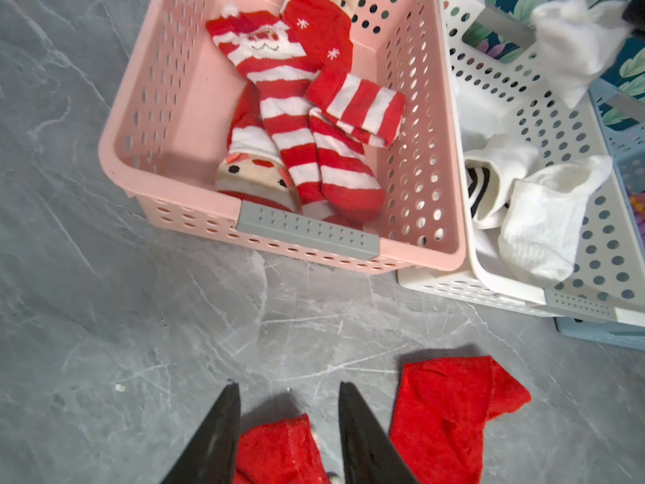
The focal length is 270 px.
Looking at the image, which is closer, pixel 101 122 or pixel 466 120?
pixel 101 122

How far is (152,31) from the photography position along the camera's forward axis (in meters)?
0.137

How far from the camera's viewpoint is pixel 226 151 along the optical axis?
0.222 m

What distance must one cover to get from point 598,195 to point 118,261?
446 millimetres

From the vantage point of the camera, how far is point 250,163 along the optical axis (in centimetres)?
19.9

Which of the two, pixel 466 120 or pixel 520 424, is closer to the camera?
pixel 520 424

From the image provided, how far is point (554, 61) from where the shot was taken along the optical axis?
34.2 cm

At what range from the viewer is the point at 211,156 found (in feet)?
0.706

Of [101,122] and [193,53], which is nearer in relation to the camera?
[101,122]

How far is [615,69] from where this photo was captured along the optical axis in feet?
1.517

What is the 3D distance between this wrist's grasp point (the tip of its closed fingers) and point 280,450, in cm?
10.7

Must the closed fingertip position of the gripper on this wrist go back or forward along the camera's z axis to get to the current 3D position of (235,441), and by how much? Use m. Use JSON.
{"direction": "back", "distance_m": 0.018}

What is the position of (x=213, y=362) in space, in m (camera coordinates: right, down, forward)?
(-0.075, 0.077, 0.177)

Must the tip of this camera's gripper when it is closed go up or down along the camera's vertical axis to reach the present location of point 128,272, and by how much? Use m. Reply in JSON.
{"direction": "up", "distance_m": 0.032}

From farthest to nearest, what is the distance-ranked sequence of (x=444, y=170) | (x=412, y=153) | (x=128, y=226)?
(x=412, y=153)
(x=444, y=170)
(x=128, y=226)

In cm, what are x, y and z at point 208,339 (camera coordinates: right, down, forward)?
(-7.9, 6.3, 17.9)

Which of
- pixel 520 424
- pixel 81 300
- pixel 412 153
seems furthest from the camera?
pixel 520 424

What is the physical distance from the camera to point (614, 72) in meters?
0.468

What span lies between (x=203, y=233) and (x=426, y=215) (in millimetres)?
165

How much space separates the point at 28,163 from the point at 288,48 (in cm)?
22.4

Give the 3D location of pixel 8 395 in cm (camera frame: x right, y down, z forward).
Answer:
(-17.2, 7.9, 12.9)

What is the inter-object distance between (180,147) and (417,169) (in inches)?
7.68

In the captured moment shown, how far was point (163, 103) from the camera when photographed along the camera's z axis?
170 millimetres

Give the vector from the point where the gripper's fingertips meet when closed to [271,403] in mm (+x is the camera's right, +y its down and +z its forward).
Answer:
(-26, 54, 91)

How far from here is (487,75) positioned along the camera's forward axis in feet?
1.213

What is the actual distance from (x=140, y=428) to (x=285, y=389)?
0.301 feet

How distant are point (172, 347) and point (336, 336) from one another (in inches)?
4.74
